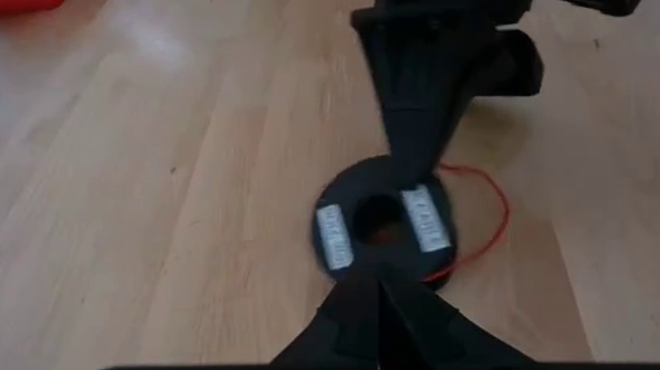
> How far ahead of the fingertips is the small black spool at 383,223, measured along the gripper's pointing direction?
Roughly 96 millimetres
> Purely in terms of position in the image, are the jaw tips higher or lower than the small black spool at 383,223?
Lower
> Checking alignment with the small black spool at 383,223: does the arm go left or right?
Right
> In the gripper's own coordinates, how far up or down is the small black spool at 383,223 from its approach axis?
Down by 23 millimetres
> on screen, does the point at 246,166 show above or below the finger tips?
Above
